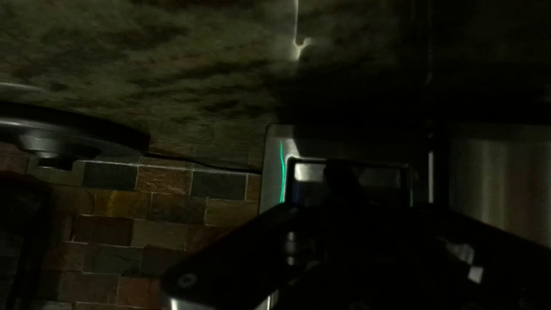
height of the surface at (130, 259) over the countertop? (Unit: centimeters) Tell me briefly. It's 16.9 cm up.
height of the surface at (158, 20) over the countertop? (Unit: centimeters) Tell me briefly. Its height is 0.0 cm.
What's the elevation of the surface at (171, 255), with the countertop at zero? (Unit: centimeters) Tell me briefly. It's 15.6 cm up.
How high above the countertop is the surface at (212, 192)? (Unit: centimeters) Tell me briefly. Its height is 3.9 cm.
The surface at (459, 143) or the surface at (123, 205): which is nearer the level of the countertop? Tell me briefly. It's the surface at (459, 143).
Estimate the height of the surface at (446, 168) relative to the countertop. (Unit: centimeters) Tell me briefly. It's 3.5 cm up.
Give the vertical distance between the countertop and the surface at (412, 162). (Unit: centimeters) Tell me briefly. Its height is 3.3 cm.
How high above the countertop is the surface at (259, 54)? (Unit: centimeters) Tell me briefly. It's 0.0 cm up.
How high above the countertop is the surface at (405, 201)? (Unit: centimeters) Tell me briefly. Its height is 5.3 cm.
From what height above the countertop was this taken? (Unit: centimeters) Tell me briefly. The camera is at 6.3 cm.
